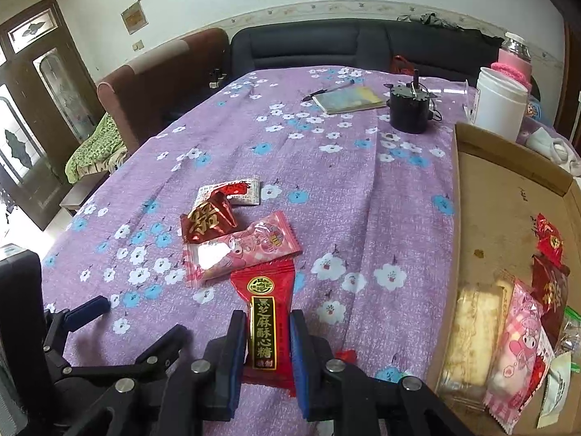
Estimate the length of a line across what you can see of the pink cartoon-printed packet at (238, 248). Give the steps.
Physical size ≈ 9.6 cm
Opposite edges: (185, 268), (291, 230)
Size in the image = √((291 - 185)² + (268 - 230)²) = 113 px
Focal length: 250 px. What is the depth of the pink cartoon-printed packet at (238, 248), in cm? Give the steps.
Distance from the camera = focal length × physical size / size in the image = 250 × 9.6 / 113 = 21.2 cm
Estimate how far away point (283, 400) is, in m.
0.142
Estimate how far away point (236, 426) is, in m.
0.137
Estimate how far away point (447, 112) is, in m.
0.289
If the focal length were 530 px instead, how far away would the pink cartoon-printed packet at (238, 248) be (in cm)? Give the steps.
Distance from the camera = focal length × physical size / size in the image = 530 × 9.6 / 113 = 45.0 cm
